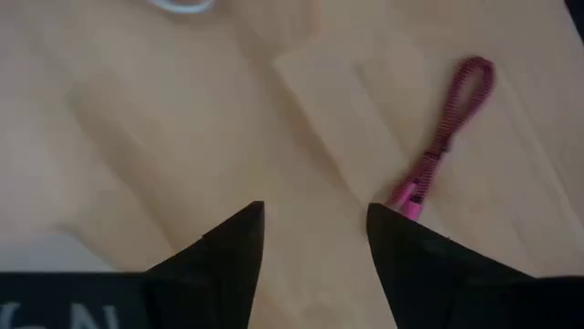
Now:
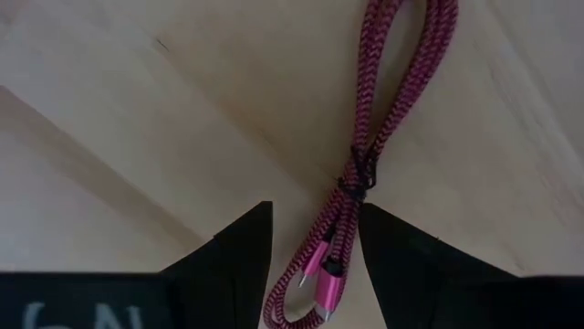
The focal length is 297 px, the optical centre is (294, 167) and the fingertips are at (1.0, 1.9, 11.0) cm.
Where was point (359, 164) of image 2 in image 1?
[442, 140]
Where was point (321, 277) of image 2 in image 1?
[408, 205]
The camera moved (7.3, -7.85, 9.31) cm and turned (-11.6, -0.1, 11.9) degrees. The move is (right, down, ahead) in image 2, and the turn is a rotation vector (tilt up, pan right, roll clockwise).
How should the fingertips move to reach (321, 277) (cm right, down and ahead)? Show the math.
Match in image 1: (408, 205)
Lens distortion: small
Without the rotation = (408, 205) rotated by (11.6, 0.1, -11.9) degrees = (408, 121)
Disparity in y = 121 − 277 = -156 px
Pixels from centre = 121 − 167 = -46 px
Depth = (focal length × move down − pixels from centre × move ahead) ÷ disparity = (297 × (-7.85) − (-46) × 9.31) ÷ (-156) = (-2331.45 − (-428.26)) ÷ (-156) = -1903.19 ÷ (-156) = 12.2 cm
Right of the camera = (x − centre x) × depth ÷ focal length = (321 − 294) × 12.2 ÷ 297 = 1.1 cm
Down from the camera = (y − centre y) × depth ÷ focal length = (277 − 167) × 12.2 ÷ 297 = 4.5 cm
Offset = (right, down, depth) − fingertips = (1.1, 4.5, 12.2) − (1.0, 1.9, 11.0) = (0.1, 2.6, 1.2) cm
Between the fingers? no
